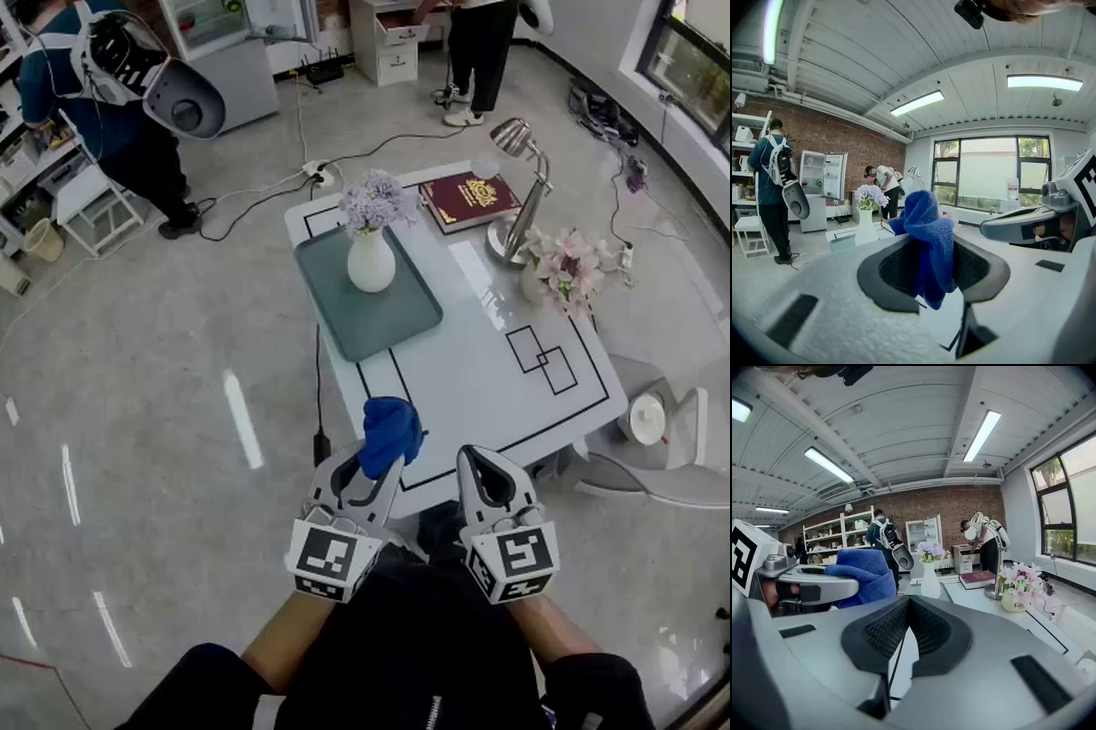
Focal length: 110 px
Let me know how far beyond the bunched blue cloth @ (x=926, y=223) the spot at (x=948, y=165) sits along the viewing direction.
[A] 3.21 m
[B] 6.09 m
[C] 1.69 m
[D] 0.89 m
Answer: [A]
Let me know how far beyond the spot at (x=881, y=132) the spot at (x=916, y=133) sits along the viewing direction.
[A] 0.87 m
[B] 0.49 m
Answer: [B]
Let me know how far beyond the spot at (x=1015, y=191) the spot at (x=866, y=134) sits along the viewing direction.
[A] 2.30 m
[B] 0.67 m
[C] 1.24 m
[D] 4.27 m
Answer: [C]
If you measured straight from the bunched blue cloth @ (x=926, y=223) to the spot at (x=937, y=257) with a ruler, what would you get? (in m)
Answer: 0.03 m
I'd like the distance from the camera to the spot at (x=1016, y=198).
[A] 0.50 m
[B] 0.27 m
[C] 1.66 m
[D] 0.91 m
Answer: [C]
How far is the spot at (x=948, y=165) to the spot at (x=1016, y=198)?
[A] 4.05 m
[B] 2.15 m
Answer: [B]
